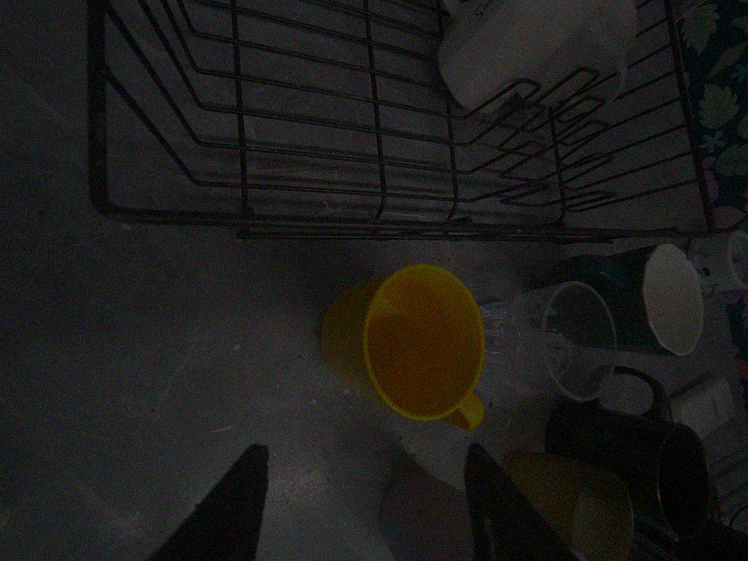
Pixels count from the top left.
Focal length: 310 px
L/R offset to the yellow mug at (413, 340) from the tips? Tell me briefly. It's 0.039 m right.
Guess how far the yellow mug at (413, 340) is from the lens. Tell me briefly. Approximately 0.255 m.
